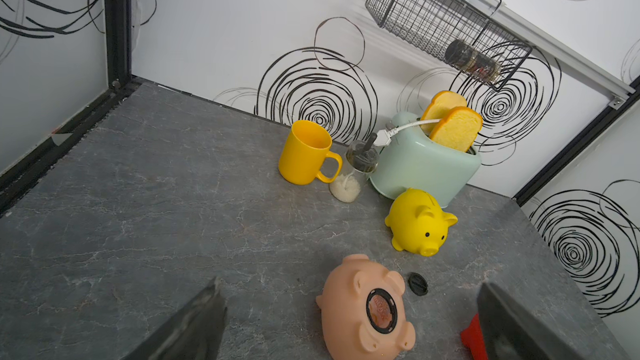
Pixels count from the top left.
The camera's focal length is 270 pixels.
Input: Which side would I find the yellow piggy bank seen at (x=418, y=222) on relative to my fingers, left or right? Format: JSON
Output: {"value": "right"}
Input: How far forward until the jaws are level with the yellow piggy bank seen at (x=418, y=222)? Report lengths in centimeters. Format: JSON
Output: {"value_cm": 30.7}
